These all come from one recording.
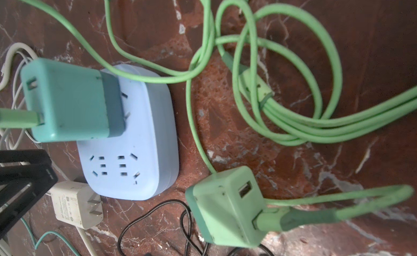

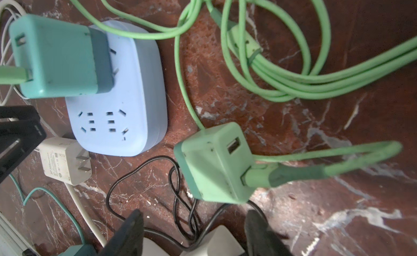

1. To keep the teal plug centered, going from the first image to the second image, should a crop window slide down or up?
up
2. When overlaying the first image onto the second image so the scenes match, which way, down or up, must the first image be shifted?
up
